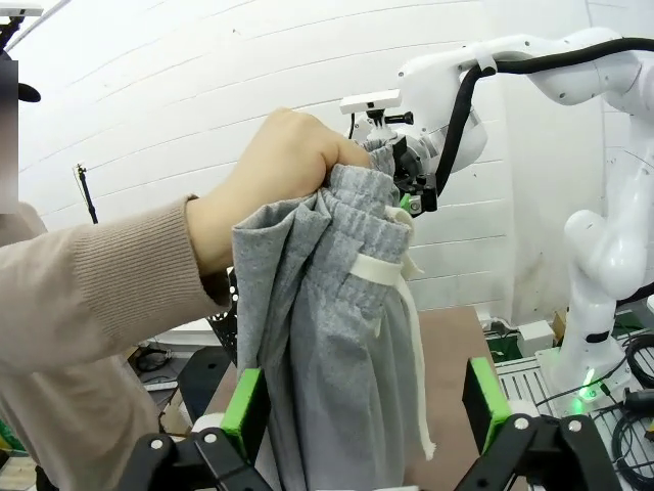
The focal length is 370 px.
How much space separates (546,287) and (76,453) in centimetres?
209.4

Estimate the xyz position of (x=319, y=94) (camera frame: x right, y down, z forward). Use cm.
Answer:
(-2.8, -75.5, 169.2)

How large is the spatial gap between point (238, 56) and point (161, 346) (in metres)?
2.061

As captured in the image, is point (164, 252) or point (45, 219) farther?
point (45, 219)

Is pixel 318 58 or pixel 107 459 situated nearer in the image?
pixel 107 459

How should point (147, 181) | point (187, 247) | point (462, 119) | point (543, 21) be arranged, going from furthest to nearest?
1. point (147, 181)
2. point (543, 21)
3. point (462, 119)
4. point (187, 247)

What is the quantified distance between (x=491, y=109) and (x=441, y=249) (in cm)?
73.5

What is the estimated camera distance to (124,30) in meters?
1.610

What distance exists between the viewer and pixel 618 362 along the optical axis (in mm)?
621

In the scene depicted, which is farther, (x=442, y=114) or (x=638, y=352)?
(x=638, y=352)

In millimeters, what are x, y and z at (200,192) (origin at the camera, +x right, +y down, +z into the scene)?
(-680, -312, 1929)

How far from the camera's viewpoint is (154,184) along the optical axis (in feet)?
6.399

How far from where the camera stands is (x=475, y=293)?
6.172 ft

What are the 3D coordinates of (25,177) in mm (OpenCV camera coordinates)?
(-2231, -538, 2059)

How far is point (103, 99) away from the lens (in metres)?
1.787

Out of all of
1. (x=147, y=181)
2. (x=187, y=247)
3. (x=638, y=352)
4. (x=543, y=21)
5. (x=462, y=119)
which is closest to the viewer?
(x=187, y=247)

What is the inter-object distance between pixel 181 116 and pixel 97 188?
0.776 m

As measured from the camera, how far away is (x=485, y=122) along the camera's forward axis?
1521 millimetres

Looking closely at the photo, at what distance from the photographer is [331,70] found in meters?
1.641

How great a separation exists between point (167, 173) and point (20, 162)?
1393mm

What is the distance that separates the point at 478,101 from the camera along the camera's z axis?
1.487m

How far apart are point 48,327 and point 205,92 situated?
1826mm

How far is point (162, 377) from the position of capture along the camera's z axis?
7.282 feet
